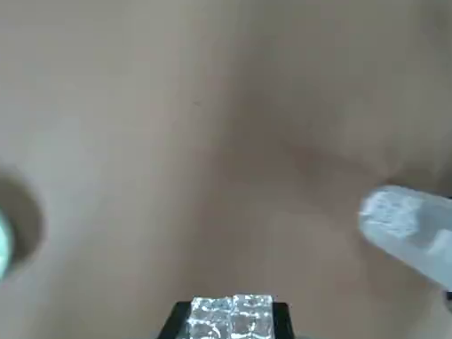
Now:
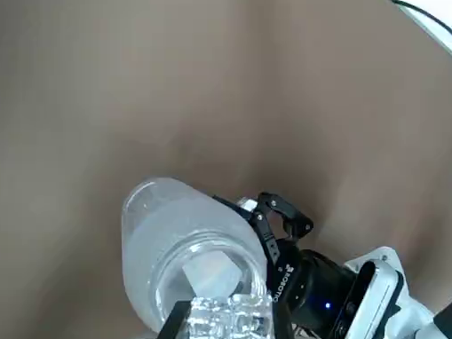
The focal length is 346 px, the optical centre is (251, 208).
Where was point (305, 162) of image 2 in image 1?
out of view
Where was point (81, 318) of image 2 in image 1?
[339, 300]
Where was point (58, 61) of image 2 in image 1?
[302, 118]
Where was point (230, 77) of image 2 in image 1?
[423, 91]
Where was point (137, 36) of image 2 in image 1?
[351, 81]
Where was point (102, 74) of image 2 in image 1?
[331, 118]
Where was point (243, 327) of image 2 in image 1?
moved
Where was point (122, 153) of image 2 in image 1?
[352, 174]
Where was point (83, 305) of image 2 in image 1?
[339, 291]
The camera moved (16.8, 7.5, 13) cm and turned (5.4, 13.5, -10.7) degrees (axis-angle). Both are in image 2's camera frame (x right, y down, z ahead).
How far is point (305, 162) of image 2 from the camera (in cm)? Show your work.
In image 1: out of view, so can't triangulate
Estimated depth ≈ 46.3 cm
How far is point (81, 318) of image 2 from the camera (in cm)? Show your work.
In image 1: (339, 300)
Lens distortion: small
Corrected for the turn = (339, 300) rotated by (-5.4, -13.5, 10.7) degrees = (236, 340)
Shift in x = 236 − 81 = 155 px
Pixels from centre = 236 − 251 = -15 px
Depth = (focal length × move right − pixels from centre × move ahead) ÷ shift = (346 × 16.8 − (-15) × 13) ÷ 155 = (5812.8 − (-195)) ÷ 155 = 6007.8 ÷ 155 = 38.8 cm
